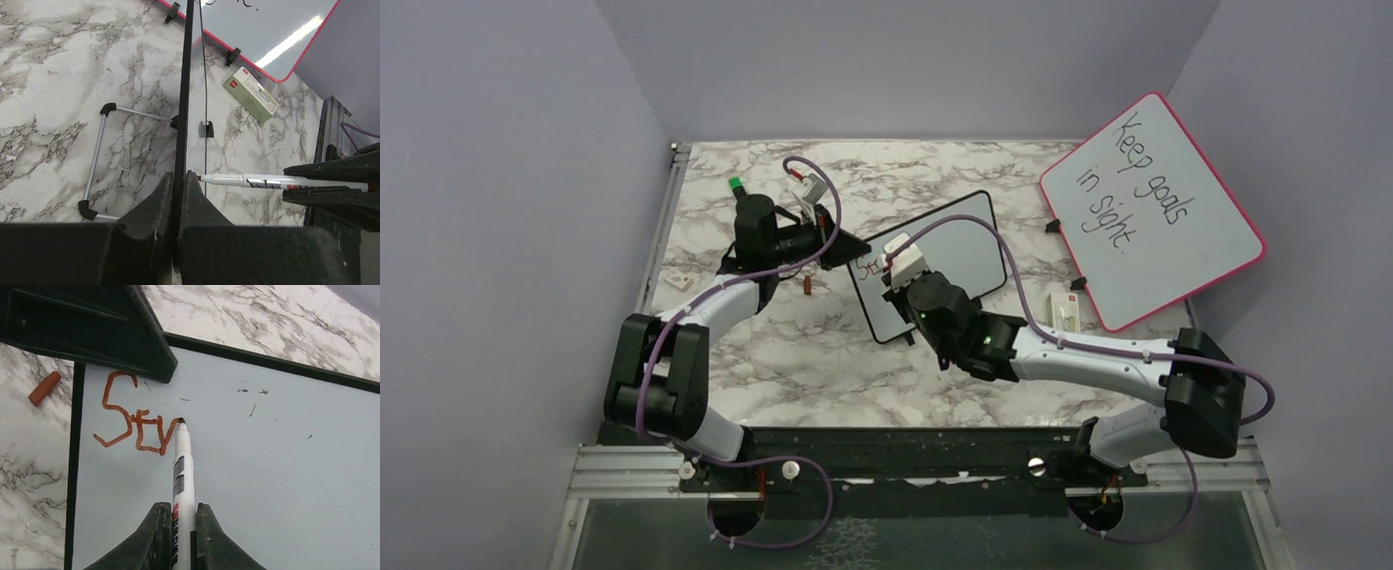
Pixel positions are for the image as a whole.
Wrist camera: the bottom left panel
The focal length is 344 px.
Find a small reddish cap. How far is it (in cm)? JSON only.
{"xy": [45, 388], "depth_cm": 34.5}
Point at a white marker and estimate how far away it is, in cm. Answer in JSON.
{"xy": [179, 457], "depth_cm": 16.9}
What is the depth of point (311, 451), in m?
0.214
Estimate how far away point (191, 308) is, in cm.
44.5
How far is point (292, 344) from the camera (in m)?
0.465
